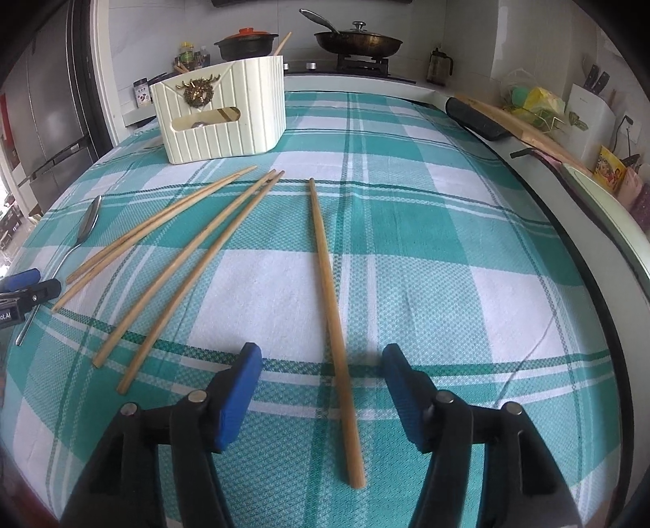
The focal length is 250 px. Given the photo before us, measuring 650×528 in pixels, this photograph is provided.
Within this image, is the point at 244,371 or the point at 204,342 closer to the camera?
the point at 244,371

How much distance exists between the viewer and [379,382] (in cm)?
11.5

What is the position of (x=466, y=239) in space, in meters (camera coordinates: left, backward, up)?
(-0.123, -0.181, 0.035)

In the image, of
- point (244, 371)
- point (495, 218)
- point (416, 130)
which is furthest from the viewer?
point (416, 130)

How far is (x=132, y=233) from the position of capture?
181 millimetres

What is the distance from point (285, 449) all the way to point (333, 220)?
0.518ft

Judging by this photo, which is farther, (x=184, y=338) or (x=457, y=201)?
(x=457, y=201)

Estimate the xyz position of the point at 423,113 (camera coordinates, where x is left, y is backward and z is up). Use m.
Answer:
(-0.252, -0.470, 0.409)

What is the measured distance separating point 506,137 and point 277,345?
0.44 meters

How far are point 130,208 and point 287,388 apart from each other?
0.872 ft

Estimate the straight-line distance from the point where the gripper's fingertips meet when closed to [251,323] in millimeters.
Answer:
42

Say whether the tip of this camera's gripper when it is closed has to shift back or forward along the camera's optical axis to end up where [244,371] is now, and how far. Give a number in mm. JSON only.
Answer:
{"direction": "back", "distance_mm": 38}

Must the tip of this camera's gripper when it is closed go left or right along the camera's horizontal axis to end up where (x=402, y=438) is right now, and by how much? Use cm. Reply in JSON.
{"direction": "right", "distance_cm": 3.8}

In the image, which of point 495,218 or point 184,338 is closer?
point 184,338

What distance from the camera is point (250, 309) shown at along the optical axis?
141 millimetres

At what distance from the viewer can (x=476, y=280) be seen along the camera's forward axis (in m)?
0.15

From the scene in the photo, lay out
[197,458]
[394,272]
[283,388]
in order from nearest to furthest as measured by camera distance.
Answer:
[197,458], [283,388], [394,272]

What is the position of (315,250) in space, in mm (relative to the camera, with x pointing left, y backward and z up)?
(4, -171, 21)

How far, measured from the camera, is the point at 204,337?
129mm

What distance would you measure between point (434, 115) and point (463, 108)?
0.10 meters

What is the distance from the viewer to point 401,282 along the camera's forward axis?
6.03 inches

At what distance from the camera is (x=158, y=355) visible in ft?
0.39

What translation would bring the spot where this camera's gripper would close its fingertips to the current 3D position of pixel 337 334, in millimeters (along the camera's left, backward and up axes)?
(-8, -1, 8)

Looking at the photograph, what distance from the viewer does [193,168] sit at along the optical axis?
10.33 inches

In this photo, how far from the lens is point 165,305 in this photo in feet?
0.46

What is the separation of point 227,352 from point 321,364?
5.1cm

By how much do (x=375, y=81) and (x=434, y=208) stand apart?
572mm
